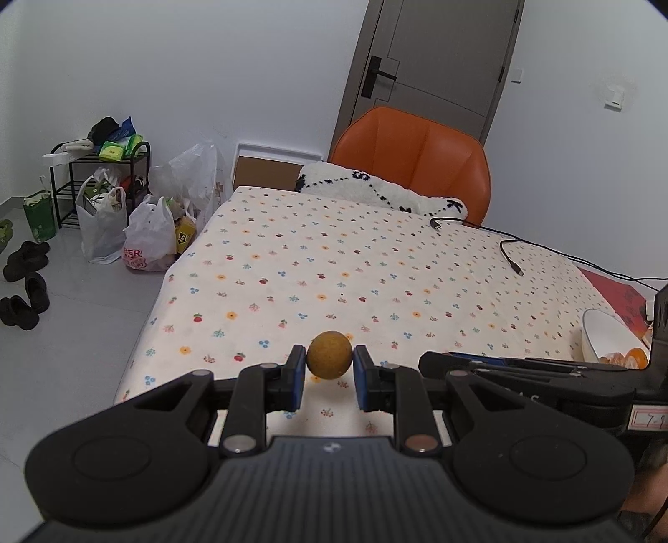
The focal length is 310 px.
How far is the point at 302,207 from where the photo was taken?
0.423 m

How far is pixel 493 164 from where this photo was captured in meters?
1.522

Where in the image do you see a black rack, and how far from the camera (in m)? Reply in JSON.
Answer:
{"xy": [140, 159], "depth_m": 1.313}

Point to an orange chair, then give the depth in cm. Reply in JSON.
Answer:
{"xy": [417, 159], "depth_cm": 88.5}

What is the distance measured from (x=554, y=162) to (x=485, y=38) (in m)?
0.867

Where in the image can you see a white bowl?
(601, 334)

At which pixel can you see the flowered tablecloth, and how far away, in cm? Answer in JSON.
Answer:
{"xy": [334, 272], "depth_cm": 30.9}

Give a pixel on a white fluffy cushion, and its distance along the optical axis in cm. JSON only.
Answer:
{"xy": [375, 188], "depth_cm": 81.3}

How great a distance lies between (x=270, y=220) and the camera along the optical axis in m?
0.369

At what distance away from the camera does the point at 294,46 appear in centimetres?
123.3

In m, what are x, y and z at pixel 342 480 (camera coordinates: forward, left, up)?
(0.049, -0.002, -0.037)

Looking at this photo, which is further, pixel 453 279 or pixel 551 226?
pixel 551 226

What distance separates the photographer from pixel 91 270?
3.991ft

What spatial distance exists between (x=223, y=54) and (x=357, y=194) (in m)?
1.174

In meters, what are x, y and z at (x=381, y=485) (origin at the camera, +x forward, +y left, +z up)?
(0.047, -0.009, -0.037)

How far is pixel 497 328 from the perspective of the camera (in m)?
0.294

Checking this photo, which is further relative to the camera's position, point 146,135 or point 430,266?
point 146,135

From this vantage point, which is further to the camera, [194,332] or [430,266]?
[430,266]

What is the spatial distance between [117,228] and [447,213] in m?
1.411

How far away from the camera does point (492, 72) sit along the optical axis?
1.346 metres

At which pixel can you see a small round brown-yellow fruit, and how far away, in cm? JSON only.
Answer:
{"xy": [330, 354], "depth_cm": 15.2}

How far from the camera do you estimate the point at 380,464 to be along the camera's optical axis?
0.174 feet

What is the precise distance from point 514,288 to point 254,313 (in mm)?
344
